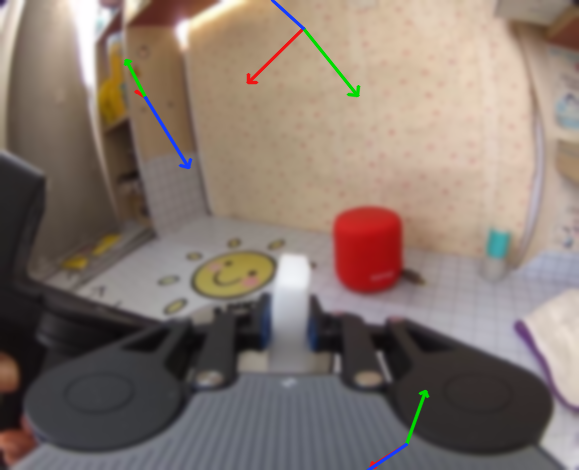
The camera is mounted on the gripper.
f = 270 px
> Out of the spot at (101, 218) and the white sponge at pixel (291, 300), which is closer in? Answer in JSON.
{"result": "white sponge at pixel (291, 300)"}
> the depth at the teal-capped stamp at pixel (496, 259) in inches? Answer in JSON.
{"result_in": 10.1}
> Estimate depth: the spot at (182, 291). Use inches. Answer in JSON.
{"result_in": 13.2}
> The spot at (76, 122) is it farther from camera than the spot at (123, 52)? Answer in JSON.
{"result": true}
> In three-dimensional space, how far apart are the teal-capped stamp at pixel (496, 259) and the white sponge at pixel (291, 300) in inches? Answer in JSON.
{"result_in": 11.4}
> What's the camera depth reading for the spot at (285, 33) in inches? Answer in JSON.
{"result_in": 13.0}
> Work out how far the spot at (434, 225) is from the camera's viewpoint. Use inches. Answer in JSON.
{"result_in": 13.4}
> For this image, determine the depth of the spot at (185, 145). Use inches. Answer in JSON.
{"result_in": 20.7}
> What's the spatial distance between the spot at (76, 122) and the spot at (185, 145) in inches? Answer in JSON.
{"result_in": 12.2}
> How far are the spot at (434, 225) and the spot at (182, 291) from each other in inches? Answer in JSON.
{"result_in": 14.0}
